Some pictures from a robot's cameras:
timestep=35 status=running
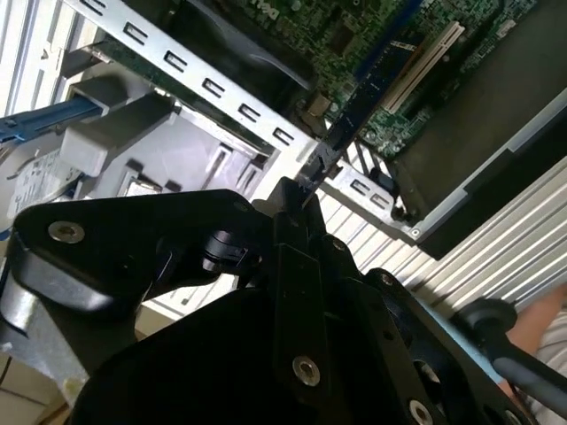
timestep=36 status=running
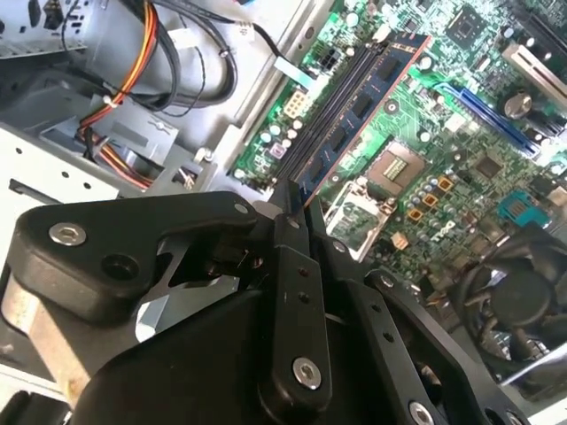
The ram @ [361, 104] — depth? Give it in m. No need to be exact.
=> 0.15
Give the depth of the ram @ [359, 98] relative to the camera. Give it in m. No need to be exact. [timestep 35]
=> 0.14
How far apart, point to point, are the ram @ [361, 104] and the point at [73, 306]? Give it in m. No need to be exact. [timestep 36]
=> 0.12
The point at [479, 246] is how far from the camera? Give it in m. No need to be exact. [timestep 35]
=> 0.42
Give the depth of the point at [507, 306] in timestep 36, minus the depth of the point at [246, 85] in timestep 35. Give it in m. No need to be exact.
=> 0.06
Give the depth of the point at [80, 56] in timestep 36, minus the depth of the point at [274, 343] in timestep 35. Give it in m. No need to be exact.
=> 0.20
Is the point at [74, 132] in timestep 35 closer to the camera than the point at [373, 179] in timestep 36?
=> yes
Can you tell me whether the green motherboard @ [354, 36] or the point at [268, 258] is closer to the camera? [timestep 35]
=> point at [268, 258]
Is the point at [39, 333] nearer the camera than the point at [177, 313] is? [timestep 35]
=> yes
